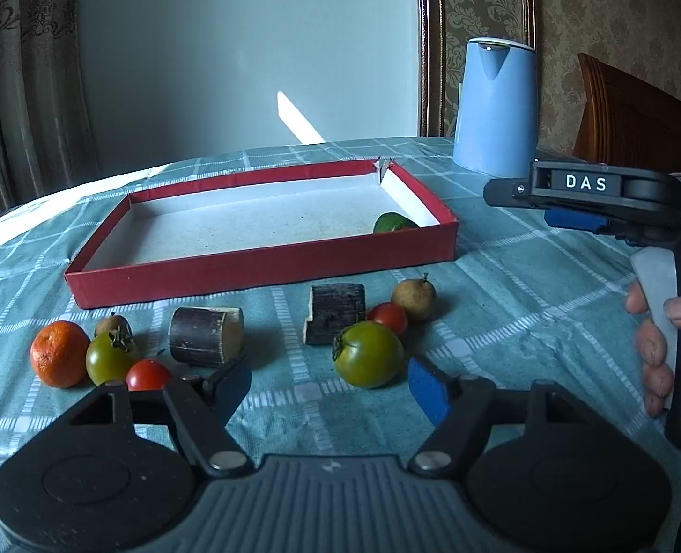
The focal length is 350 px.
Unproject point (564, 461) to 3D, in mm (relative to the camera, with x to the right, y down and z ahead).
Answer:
(45, 37, 52)

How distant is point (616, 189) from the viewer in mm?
120

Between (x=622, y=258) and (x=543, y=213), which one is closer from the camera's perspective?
(x=622, y=258)

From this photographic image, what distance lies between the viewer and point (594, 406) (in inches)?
5.62

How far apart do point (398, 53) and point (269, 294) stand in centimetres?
103.0

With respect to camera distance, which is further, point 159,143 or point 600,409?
point 159,143

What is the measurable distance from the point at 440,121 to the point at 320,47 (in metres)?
0.45

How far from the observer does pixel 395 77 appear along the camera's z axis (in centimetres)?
98.4

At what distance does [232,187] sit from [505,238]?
0.988 ft

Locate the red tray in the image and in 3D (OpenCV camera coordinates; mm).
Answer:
(265, 265), at (-52, -8, 238)

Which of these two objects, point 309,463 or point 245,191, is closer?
point 309,463

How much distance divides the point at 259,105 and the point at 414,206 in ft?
2.99

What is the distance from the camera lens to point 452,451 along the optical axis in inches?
2.48

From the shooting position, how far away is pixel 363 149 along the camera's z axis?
2.049 feet

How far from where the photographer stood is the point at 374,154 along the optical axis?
1.922 feet

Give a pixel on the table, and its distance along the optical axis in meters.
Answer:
(505, 269), 0.267 meters

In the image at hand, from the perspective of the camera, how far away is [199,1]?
81.3 centimetres

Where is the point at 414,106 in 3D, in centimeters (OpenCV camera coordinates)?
(24.6, -55.6, 103.4)

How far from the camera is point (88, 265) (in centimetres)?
24.2
